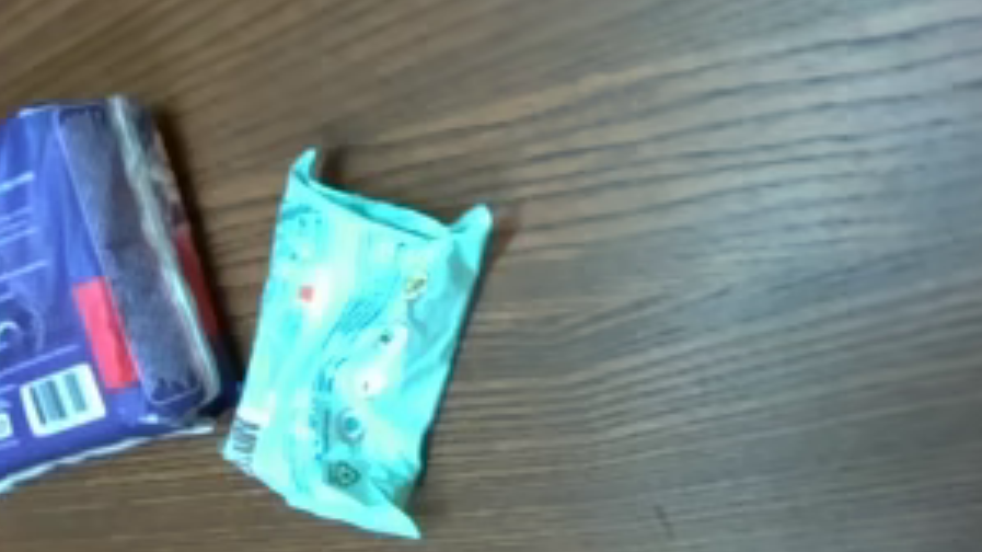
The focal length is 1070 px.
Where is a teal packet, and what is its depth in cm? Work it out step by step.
Position in the image: (372, 274)
Opposite edges: (315, 513), (389, 203)
Span in pixels = sqrt((389 - 315)^2 + (513 - 203)^2) = 319 px
Physical span ≈ 10.9 cm
Distance = focal length * physical span / span in pixels = 1070 * 10.9 / 319 = 36.6 cm
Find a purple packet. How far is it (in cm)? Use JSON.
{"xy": [21, 241], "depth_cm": 36.8}
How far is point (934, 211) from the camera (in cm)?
30.0
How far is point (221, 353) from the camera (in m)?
0.388
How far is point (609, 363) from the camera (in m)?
0.341
